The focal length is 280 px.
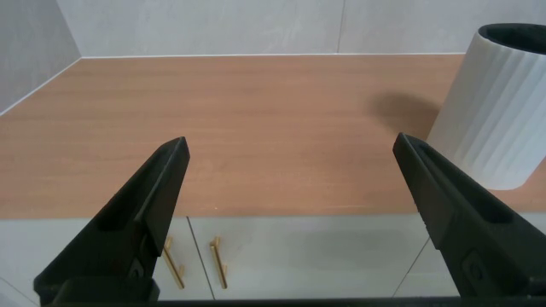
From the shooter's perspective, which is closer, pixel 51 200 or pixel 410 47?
pixel 51 200

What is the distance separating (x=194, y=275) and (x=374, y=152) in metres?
0.40

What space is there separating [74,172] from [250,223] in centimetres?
27.9

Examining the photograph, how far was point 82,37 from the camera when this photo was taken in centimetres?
76.3

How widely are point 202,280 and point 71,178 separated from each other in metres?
0.30

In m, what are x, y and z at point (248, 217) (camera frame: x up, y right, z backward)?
(-0.085, -0.033, -0.392)

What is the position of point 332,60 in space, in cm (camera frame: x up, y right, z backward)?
(26.5, 16.7, -76.8)

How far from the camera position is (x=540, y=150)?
0.35m

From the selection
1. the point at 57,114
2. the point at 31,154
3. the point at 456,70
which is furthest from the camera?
the point at 456,70

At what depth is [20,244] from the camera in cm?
43.6

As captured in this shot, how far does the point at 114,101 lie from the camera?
0.59m

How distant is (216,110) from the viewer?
0.56 meters

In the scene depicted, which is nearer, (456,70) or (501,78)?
(501,78)

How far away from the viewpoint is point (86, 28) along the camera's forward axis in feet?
2.46

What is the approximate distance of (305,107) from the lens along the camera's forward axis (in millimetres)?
566

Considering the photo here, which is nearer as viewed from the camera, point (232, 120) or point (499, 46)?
point (499, 46)

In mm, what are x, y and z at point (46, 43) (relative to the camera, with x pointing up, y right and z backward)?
(271, -542, -663)

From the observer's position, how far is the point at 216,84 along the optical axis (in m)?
0.65

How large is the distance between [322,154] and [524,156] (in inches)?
10.33

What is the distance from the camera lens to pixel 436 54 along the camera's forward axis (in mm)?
820

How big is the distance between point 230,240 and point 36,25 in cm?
67.7

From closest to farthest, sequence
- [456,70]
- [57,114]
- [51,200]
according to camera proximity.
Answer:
[51,200], [57,114], [456,70]

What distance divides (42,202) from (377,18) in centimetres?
83.4
